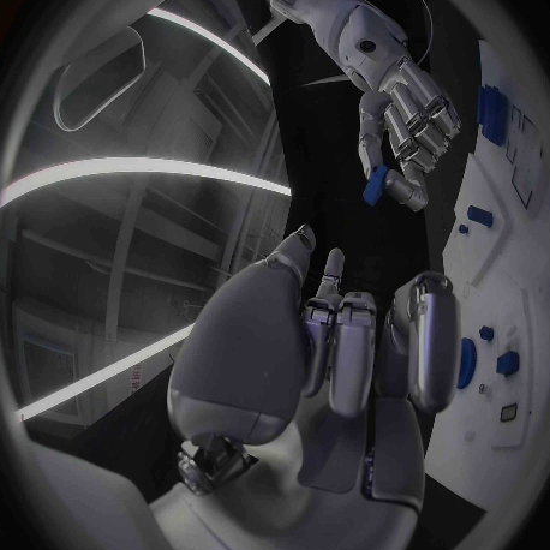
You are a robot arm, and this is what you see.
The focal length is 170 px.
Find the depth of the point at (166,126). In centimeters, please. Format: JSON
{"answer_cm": 152.1}
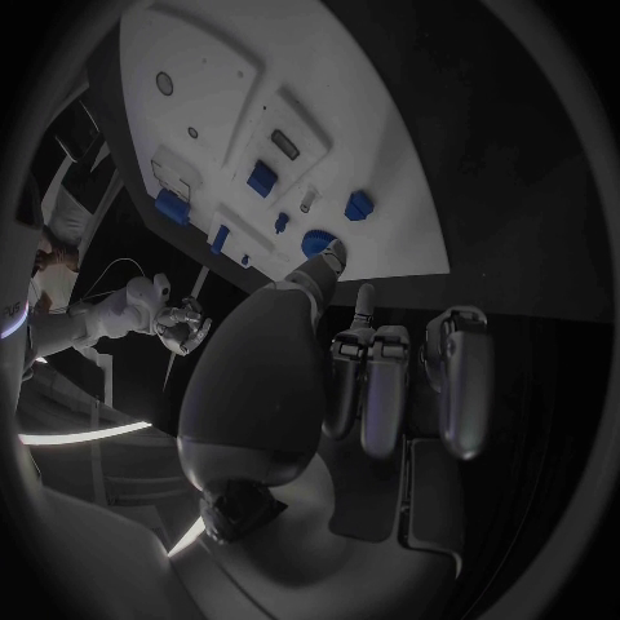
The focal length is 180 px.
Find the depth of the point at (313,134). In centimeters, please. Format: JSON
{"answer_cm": 9.9}
